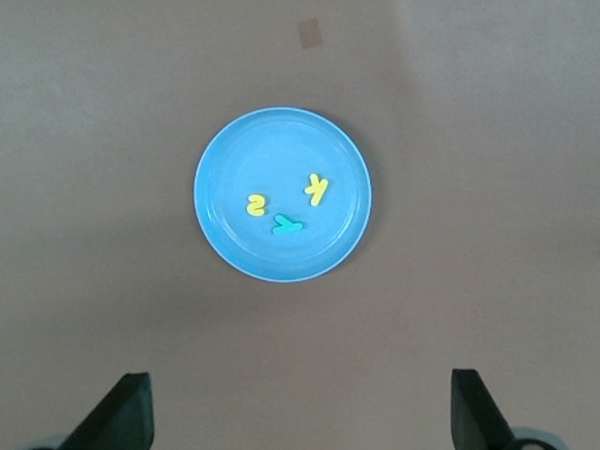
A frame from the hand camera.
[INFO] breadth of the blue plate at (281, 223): 0.197 m
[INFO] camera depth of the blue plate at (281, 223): 0.584 m
